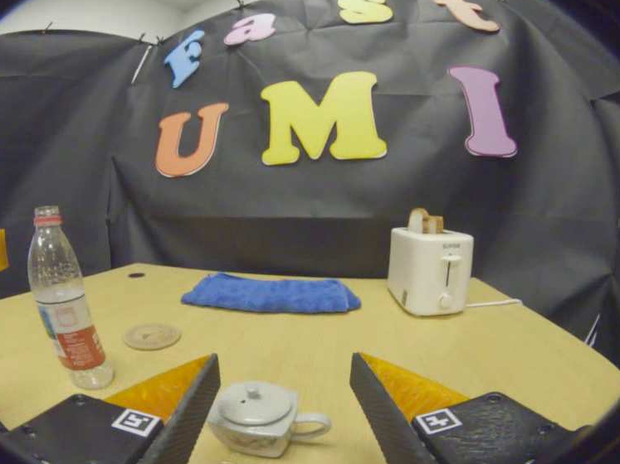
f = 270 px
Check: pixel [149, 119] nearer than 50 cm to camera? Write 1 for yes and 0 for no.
0
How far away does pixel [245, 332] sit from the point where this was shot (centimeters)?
Approx. 37.3 cm.
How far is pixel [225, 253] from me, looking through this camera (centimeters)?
Approx. 76.3 cm.
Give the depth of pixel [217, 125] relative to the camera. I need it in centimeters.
Approx. 77.6 cm.
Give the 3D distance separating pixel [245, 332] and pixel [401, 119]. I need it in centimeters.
Approx. 65.0 cm.
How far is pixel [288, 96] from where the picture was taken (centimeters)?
Approx. 70.4 cm.
